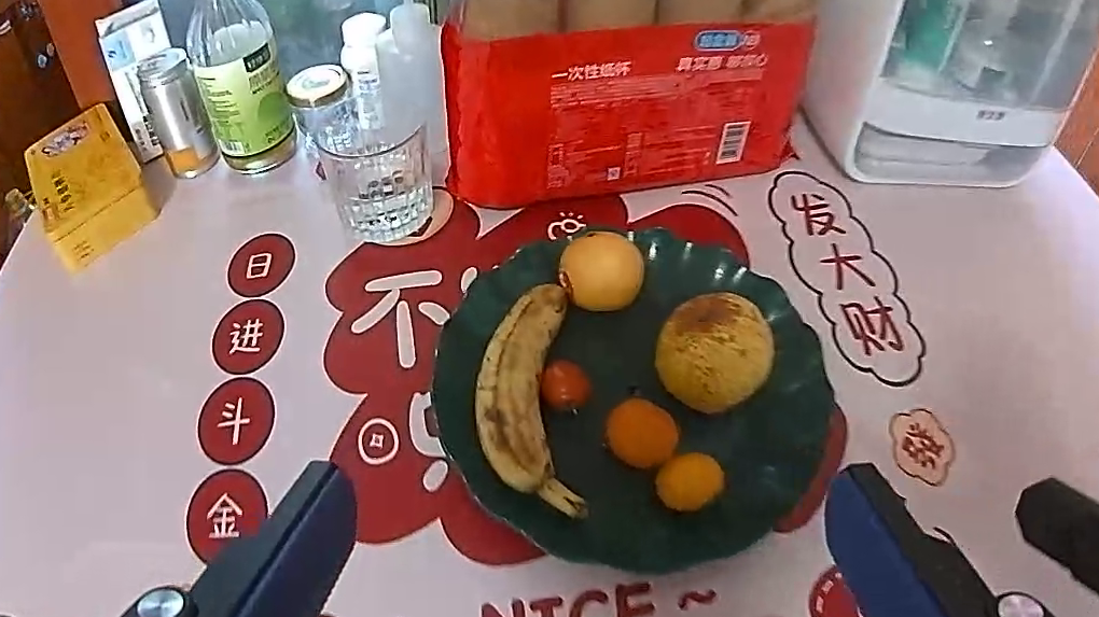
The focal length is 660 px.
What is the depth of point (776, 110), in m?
0.482
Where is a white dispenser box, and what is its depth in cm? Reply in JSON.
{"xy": [965, 28], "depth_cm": 43.9}
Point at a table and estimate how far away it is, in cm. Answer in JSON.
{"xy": [1073, 319], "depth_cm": 45.5}
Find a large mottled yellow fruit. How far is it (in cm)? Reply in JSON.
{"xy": [714, 351], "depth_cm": 34.8}
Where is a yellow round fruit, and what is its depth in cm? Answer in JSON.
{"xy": [601, 270], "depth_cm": 40.0}
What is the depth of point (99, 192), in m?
0.427
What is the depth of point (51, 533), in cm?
29.6
